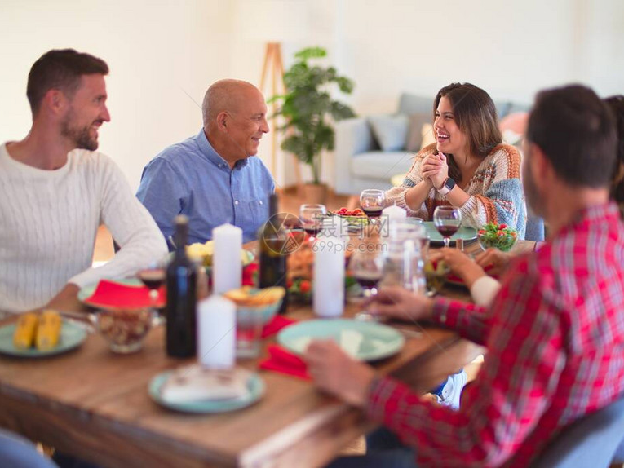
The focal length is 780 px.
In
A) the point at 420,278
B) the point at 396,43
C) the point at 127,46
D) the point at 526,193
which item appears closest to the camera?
the point at 526,193

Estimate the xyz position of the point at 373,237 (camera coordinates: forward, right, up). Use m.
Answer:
(2.33, 0.18, -0.01)

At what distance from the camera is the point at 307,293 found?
1.73m

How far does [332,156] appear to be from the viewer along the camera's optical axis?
7560mm

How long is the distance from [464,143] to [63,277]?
1524mm

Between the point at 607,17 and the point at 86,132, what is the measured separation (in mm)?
5062

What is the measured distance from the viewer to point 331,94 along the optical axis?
287 inches

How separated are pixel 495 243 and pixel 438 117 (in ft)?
2.88

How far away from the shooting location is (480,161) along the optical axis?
291cm

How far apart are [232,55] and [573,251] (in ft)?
20.4

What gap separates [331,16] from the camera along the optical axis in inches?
282

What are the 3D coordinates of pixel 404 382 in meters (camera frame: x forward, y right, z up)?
(1.42, 0.17, -0.27)

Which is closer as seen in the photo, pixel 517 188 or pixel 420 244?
pixel 420 244

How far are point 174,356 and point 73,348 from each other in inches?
7.4

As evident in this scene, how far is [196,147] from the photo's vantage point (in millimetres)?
2901

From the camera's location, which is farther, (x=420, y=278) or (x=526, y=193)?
(x=420, y=278)

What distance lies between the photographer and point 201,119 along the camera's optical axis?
21.8 feet

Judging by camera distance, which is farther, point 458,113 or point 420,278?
point 458,113

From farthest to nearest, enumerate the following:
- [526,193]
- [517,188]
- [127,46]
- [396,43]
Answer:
[396,43] > [127,46] > [517,188] > [526,193]

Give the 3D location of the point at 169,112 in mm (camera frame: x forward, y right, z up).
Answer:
(6309, -1152, 985)

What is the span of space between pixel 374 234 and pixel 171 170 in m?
0.86

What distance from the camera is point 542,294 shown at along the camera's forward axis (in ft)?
3.75

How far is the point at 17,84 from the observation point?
16.9 feet
